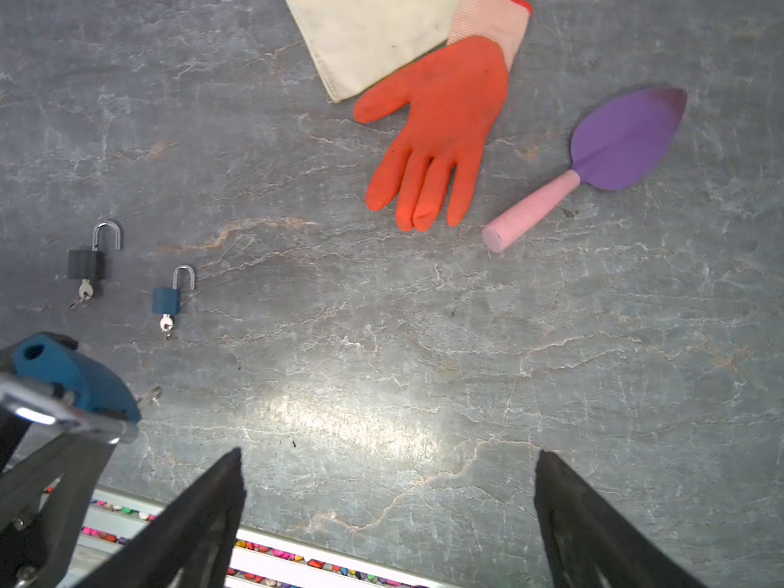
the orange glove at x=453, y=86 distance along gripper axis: 0.284 m
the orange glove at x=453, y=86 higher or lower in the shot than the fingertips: higher
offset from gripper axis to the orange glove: 0.064 m right, 0.102 m up
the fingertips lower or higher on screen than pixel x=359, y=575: higher
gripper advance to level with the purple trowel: 0.262 m
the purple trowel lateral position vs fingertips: 0.219 m right
